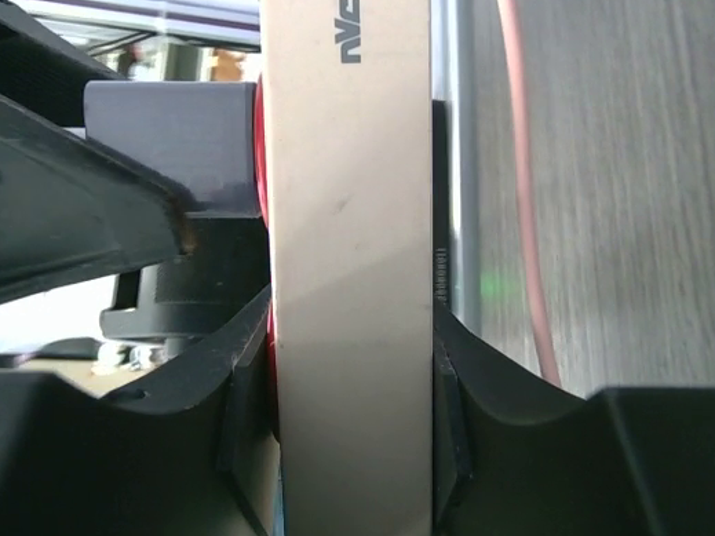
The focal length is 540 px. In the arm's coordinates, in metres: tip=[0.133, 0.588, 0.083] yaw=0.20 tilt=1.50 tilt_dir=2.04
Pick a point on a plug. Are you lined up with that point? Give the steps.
Plug: pixel (175, 145)
Going straight down, the gripper lands at: (573, 309)
Error right in the image ≈ 0.035 m (measured parallel to the ground, though from here the point appears left of the landing spot)
Error up in the image ≈ 0.018 m
Image right, in the arm's axes = (cos(yaw), sin(yaw)) = (cos(0.20), sin(0.20)) = (0.980, 0.199)
Image up, in the arm's axes = (-sin(yaw), cos(yaw)) = (-0.199, 0.980)
Move = error right × image right + error up × image up = 0.035 × (0.980, 0.199) + 0.018 × (-0.199, 0.980) = (0.031, 0.025) m
Goal = tip + move = (0.133, 0.588) + (0.031, 0.025) = (0.164, 0.613) m
Distance to move = √(0.031² + 0.025²) = 0.040 m
Lined up (within 0.02 m)? 0.040 ≥ 0.02, so no
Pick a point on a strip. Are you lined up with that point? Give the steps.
Strip: pixel (349, 172)
Going straight down, the gripper lands at: (573, 309)
Error right in the image ≈ 0.059 m (measured parallel to the ground, though from here the point appears left of the landing spot)
Error up in the image ≈ 0.003 m
Image right, in the arm's axes = (cos(yaw), sin(yaw)) = (cos(0.20), sin(0.20)) = (0.980, 0.199)
Image up, in the arm's axes = (-sin(yaw), cos(yaw)) = (-0.199, 0.980)
Move = error right × image right + error up × image up = 0.059 × (0.980, 0.199) + 0.003 × (-0.199, 0.980) = (0.057, 0.015) m
Goal = tip + move = (0.133, 0.588) + (0.057, 0.015) = (0.190, 0.603) m
Distance to move = √(0.057² + 0.015²) = 0.059 m
Lined up (within 0.02 m)? 0.059 ≥ 0.02, so no
